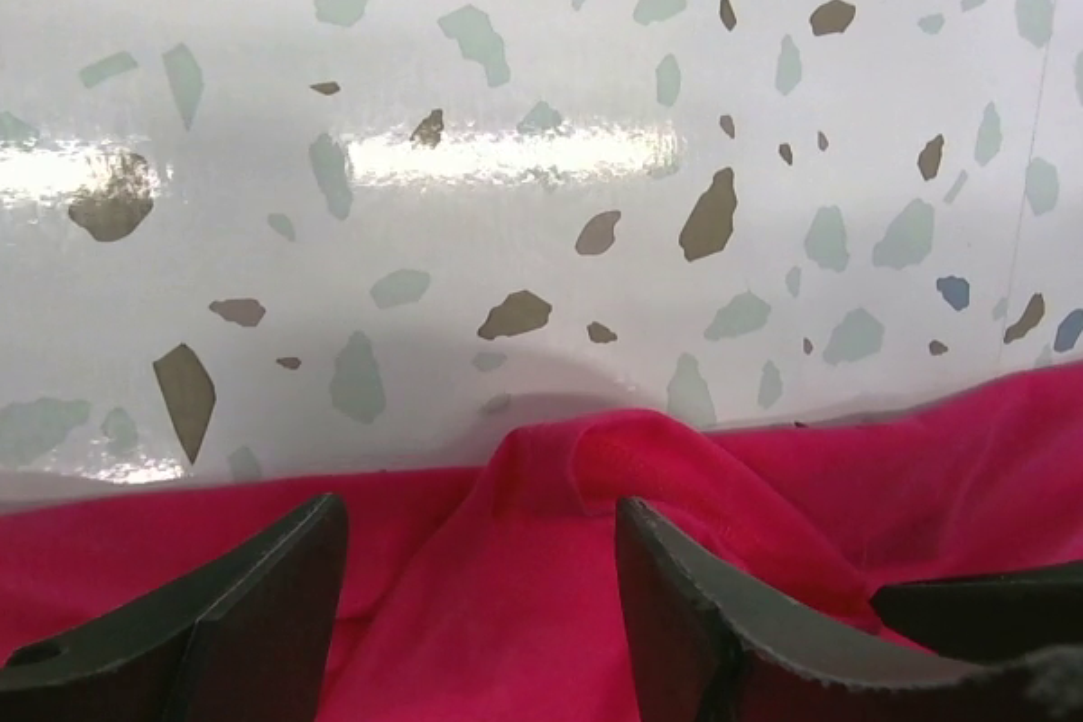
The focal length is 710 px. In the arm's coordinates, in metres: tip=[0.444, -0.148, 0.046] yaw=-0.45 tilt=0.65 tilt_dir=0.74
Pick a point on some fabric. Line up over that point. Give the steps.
Fabric: pixel (479, 694)
Going straight down, the gripper lands at: (448, 459)
Gap right in the image ≈ 0.006 m
Gap up in the image ≈ -0.063 m
Image right, in the arm's axes = (cos(yaw), sin(yaw)) = (cos(-0.45), sin(-0.45)) = (0.900, -0.435)
Image up, in the arm's axes = (-sin(yaw), cos(yaw)) = (0.435, 0.900)
Move = gap right × image right + gap up × image up = 0.006 × (0.900, -0.435) + (-0.063) × (0.435, 0.900) = (-0.022, -0.059) m
Target = tip + move = (0.444, -0.148) + (-0.022, -0.059) = (0.422, -0.207) m
Distance to move = √((-0.022)² + (-0.059)²) = 0.063 m
Already lined up (within 0.02 m)? 0.063 ≥ 0.02, so no
